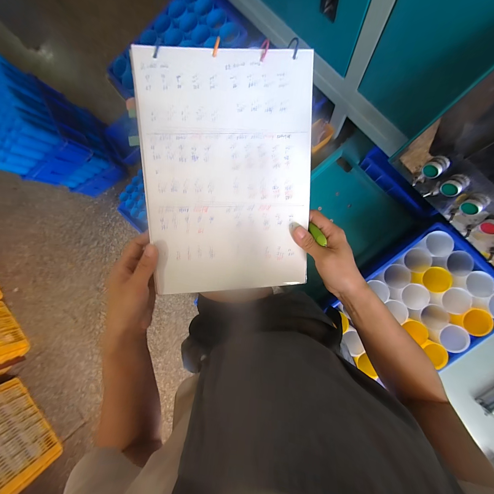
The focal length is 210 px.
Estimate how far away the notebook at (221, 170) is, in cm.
27.5
